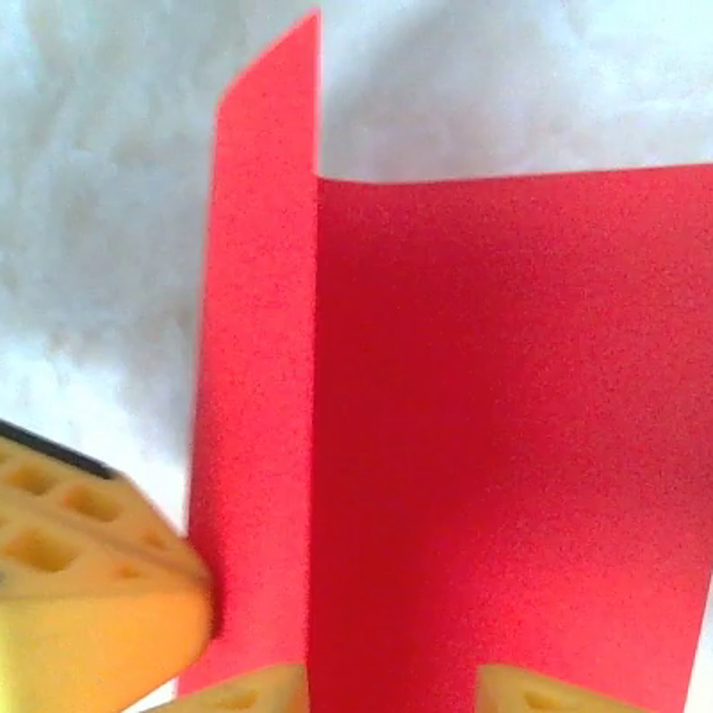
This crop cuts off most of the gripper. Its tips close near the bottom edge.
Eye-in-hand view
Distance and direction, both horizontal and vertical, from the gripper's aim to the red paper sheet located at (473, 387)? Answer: It needs 1.8 cm to the right and 1.6 cm up.
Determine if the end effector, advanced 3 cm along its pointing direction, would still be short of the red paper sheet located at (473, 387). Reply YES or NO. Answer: YES.
